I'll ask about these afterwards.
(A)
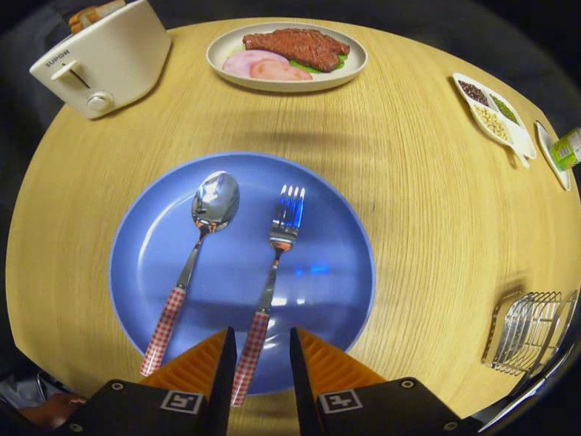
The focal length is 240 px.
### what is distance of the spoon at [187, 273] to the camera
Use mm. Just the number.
176

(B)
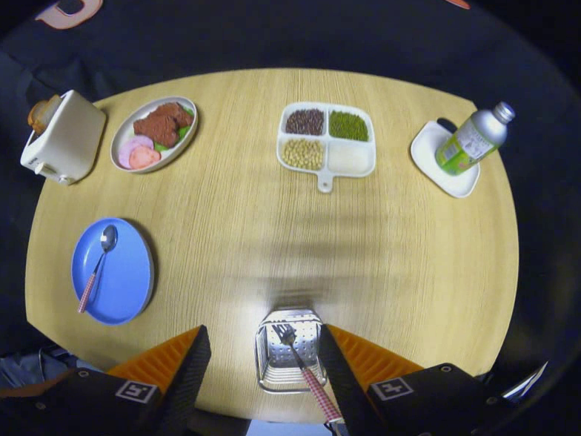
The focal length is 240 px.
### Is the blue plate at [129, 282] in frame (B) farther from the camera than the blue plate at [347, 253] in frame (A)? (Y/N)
Y

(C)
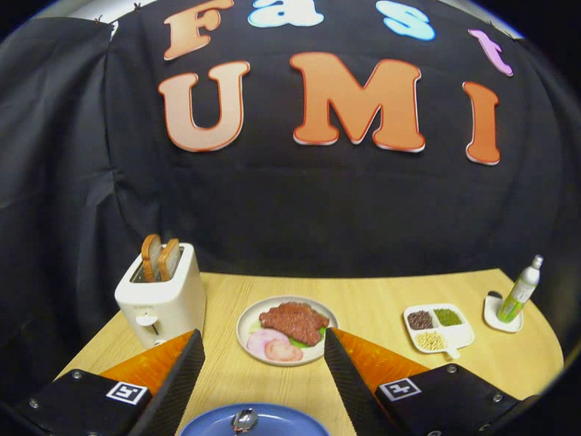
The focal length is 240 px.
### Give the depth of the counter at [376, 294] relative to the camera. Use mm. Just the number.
574

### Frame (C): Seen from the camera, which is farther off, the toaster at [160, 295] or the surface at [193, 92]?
surface at [193, 92]

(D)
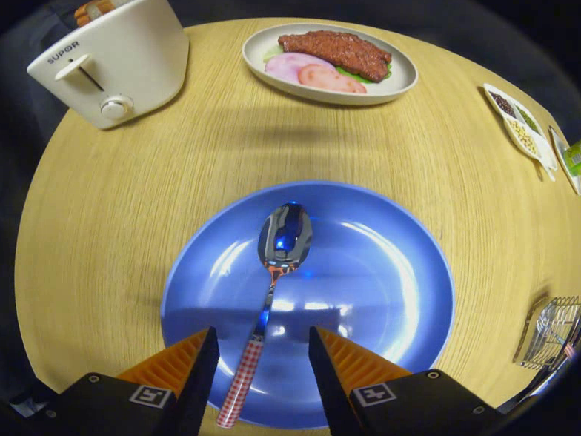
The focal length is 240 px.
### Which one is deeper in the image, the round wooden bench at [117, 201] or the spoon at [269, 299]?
round wooden bench

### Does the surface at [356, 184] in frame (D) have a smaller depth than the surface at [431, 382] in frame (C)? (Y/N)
N

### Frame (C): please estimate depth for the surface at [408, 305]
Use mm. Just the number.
506

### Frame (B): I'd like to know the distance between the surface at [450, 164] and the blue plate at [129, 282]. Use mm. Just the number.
567

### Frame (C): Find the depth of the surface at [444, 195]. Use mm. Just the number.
601

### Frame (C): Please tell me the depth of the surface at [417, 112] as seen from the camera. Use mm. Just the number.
529

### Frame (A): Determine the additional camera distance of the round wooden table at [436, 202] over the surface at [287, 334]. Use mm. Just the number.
38

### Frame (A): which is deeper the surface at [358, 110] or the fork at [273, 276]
surface at [358, 110]

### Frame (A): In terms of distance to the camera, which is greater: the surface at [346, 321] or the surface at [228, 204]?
surface at [228, 204]

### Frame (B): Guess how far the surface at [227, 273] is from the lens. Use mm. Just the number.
327

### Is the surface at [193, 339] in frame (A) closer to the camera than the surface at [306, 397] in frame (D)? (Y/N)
N

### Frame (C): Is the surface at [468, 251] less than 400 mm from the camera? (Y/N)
N

